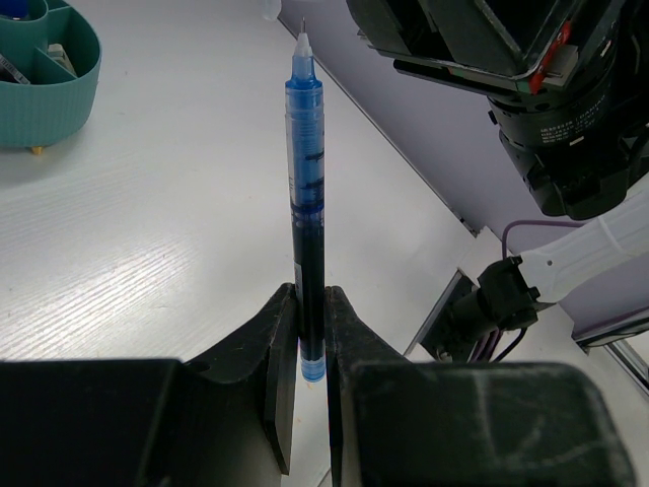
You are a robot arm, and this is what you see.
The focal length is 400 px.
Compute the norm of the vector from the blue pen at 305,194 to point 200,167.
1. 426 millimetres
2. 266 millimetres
1.
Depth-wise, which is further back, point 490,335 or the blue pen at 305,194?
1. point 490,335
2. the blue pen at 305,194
1.
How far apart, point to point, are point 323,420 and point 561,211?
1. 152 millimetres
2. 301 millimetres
2.
